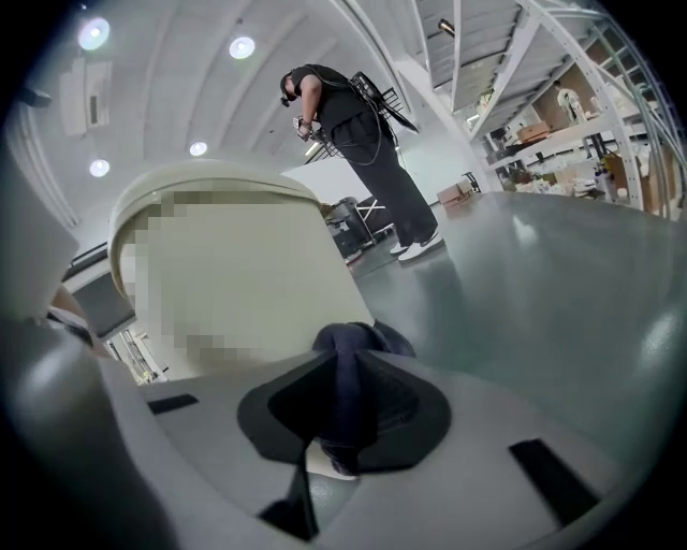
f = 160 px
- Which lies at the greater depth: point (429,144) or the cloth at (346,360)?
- Point (429,144).
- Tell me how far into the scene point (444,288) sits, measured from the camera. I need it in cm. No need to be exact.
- The depth is 52 cm.
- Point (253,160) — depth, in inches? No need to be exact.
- I'd say 222 in.
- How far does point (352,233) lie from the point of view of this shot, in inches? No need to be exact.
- It's roughly 103 in from the lens.
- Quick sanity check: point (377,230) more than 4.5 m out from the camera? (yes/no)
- no
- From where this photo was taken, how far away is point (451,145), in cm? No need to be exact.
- Looks like 368 cm.
